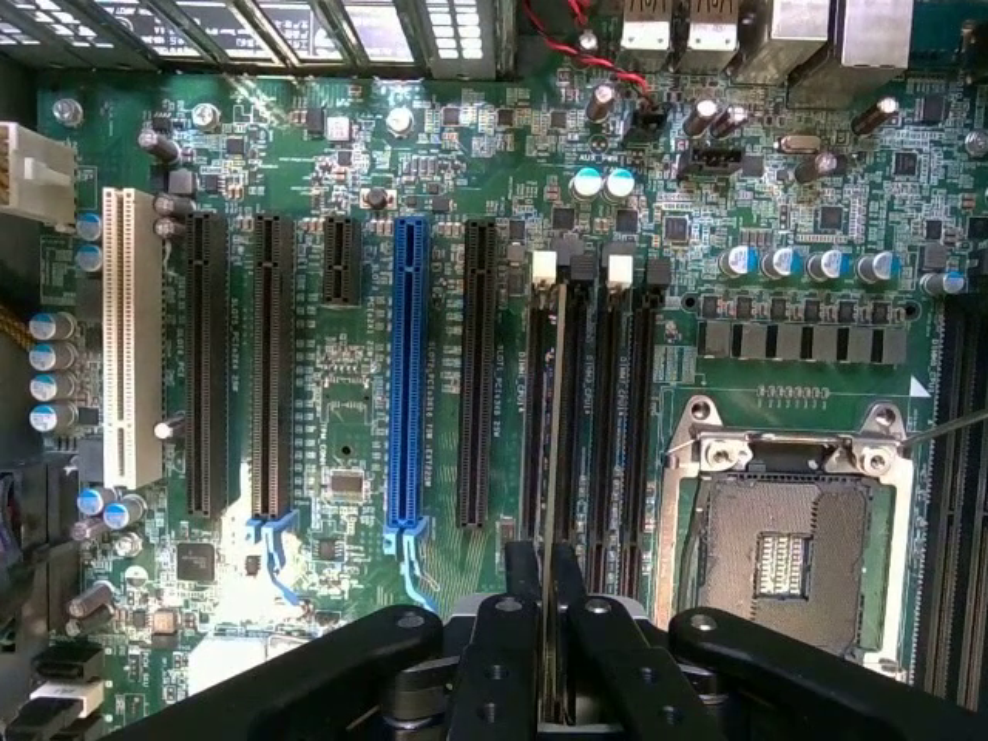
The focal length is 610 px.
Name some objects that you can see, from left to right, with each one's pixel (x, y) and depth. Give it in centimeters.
1. white slot connector: [37, 173], 16.3 cm
2. silver capacitor: [45, 326], 17.6 cm
3. silver capacitor: [54, 355], 17.7 cm
4. white slot connector: [91, 695], 18.7 cm
5. silver capacitor: [101, 593], 18.7 cm
6. white slot connector: [131, 326], 16.9 cm
7. silver capacitor: [155, 144], 17.0 cm
8. silver capacitor: [165, 204], 17.0 cm
9. black expansion slot: [207, 329], 17.6 cm
10. black expansion slot: [274, 246], 17.2 cm
11. black expansion slot: [343, 252], 17.2 cm
12. blue expansion slot: [411, 240], 17.5 cm
13. black expansion slot: [480, 235], 17.3 cm
14. silver capacitor: [602, 99], 16.6 cm
15. black expansion slot: [609, 328], 17.6 cm
16. black expansion slot: [647, 300], 16.9 cm
17. silver capacitor: [701, 115], 16.6 cm
18. silver capacitor: [823, 164], 16.6 cm
19. silver capacitor: [879, 267], 17.1 cm
20. black expansion slot: [953, 629], 18.5 cm

